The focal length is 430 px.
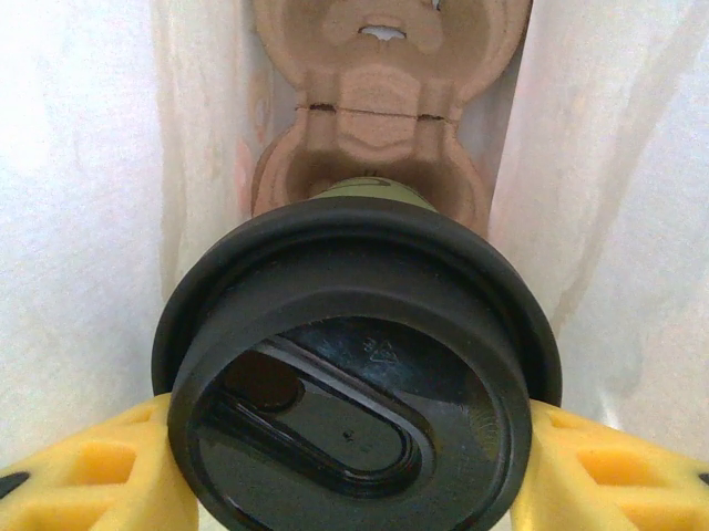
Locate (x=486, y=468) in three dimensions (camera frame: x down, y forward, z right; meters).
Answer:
(0.040, 0.084, 0.025)

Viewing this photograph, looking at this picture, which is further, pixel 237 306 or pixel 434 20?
pixel 434 20

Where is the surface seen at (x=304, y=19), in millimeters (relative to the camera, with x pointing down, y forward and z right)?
(-98, 173, -22)

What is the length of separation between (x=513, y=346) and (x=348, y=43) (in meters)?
0.153

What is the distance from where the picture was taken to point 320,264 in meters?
0.076

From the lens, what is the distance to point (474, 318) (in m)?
0.076

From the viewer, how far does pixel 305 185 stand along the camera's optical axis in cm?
19.7

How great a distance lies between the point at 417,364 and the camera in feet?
0.260

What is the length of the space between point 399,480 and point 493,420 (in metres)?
0.024

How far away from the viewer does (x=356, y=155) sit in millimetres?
186

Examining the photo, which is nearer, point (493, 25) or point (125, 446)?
point (125, 446)

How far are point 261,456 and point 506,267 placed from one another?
0.060 m

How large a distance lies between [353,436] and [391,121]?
0.133m

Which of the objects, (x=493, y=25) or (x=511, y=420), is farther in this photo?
(x=493, y=25)

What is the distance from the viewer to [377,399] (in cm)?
8.1

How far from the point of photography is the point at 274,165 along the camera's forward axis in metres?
0.187

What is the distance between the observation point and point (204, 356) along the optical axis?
0.072 m

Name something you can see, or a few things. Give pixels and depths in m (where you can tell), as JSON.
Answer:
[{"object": "paper bag", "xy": [78, 220]}, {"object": "takeout coffee", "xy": [355, 377], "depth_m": 0.080}, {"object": "brown pulp cup carrier", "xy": [377, 99], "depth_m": 0.178}]
